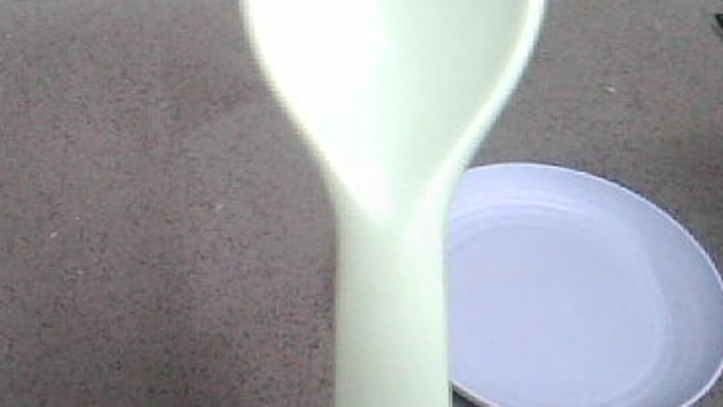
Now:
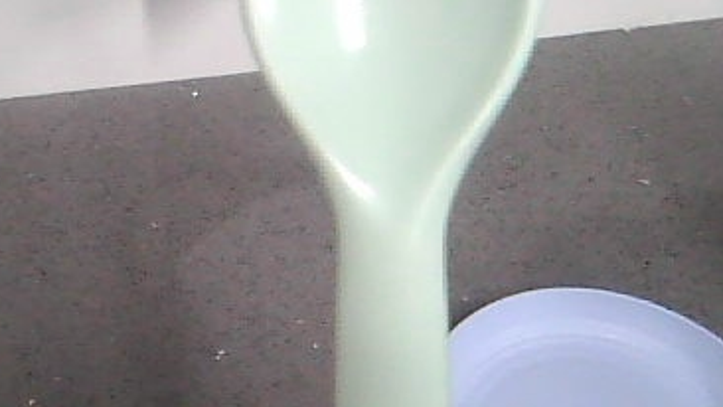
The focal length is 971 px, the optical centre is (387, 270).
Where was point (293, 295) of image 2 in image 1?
[285, 166]
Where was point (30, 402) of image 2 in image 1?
[52, 235]
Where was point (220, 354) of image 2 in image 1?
[218, 208]
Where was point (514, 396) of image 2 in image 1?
[475, 250]
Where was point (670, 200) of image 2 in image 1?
[633, 106]
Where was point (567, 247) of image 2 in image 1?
[535, 140]
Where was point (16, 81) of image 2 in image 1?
out of view
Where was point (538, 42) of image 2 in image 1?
out of view
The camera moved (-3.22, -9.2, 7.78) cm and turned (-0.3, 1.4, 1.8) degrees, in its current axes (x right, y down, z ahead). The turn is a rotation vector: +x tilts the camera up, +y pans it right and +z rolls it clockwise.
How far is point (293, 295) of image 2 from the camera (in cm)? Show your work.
In image 1: (285, 166)
Lens distortion: small
Without the rotation = (285, 166) rotated by (0.3, -1.4, -1.8) degrees = (258, 164)
Disparity in y = 164 - 295 = -131 px
Pixels from centre = 164 - 270 = -106 px
Depth = (focal length × move down - pixels from centre × move ahead) / disparity = (971 × (-9.2) - (-106) × 7.78) / (-131) = (-8933.2 - (-824.68)) / (-131) = -8108.52 / (-131) = 61.9 cm
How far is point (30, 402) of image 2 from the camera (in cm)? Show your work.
In image 1: (52, 235)
Lens distortion: small
Without the rotation = (52, 235) rotated by (0.3, -1.4, -1.8) degrees = (24, 241)
Disparity in y = 241 - 402 = -161 px
Pixels from centre = 241 - 270 = -29 px
Depth = (focal length × move down - pixels from centre × move ahead) / disparity = (971 × (-9.2) - (-29) × 7.78) / (-161) = (-8933.2 - (-225.62)) / (-161) = -8707.58 / (-161) = 54.1 cm
